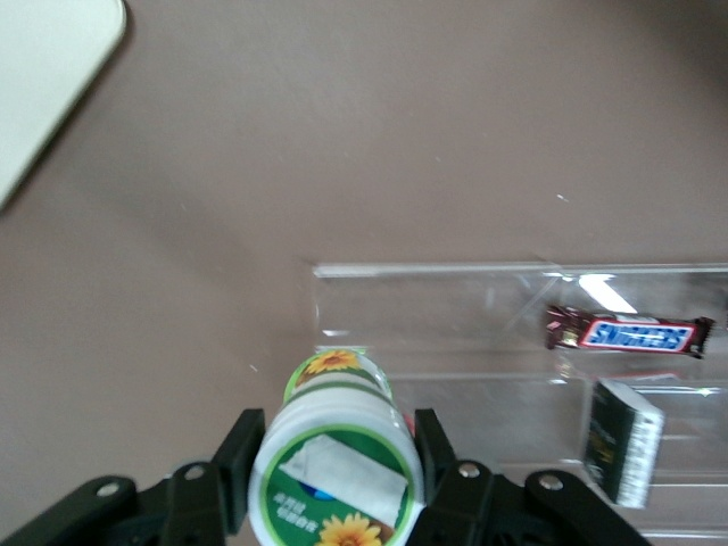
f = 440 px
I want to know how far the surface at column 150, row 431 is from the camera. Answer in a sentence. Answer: Relative to the camera, the surface at column 150, row 431 sits at a depth of 0.458 m.
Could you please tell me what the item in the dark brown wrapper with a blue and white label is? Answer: A wrapped snack bar
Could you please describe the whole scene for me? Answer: A black gripper at the bottom of the view is around a white container with a green label and sunflower pictures. To the right, a clear plastic bin or tray holds a wrapped snack bar and a small dark box, all on a plain brownish-grey surface. The rounded corner of a pale, flat object shows at the upper left.
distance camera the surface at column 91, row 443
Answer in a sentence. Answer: The distance between the camera and the surface at column 91, row 443 comes out to 0.461 m.
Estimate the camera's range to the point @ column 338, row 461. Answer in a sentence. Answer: Relative to the camera, the point @ column 338, row 461 sits at a depth of 0.133 m.
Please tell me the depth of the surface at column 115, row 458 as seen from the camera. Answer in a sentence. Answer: Judging by eye, the surface at column 115, row 458 is 0.463 m from the camera.
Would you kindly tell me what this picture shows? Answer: It shows a black gripper at a white and green container with sunflowers on it, next to a clear plastic holder with a wrapped bar and a small dark box inside.
